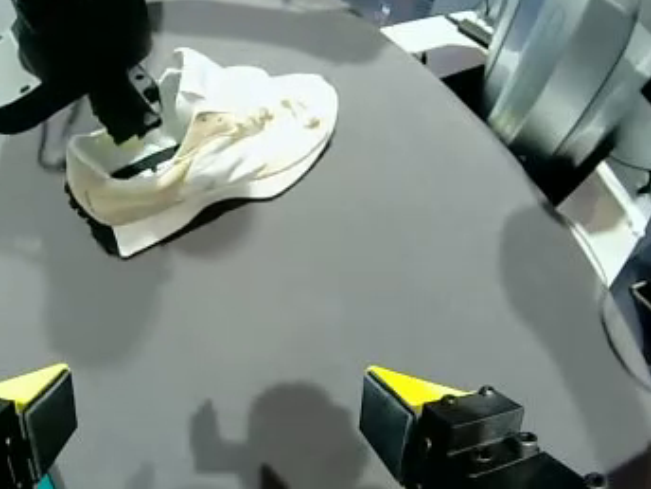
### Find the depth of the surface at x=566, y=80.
~609 millimeters.

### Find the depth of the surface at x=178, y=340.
~319 millimeters.

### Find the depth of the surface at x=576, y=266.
~424 millimeters.

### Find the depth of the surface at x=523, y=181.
~468 millimeters.

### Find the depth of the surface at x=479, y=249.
~410 millimeters.

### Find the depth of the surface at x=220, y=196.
~360 millimeters.

